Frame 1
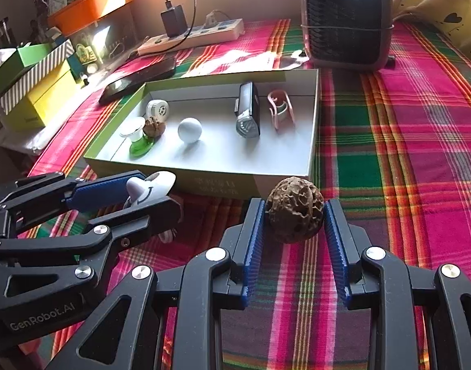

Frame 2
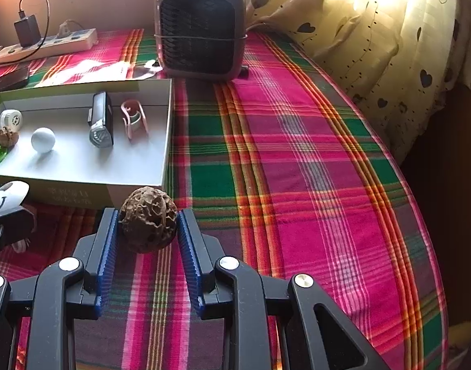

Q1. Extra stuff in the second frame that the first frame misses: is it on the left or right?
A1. Right

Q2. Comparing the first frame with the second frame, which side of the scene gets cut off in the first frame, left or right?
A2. Right

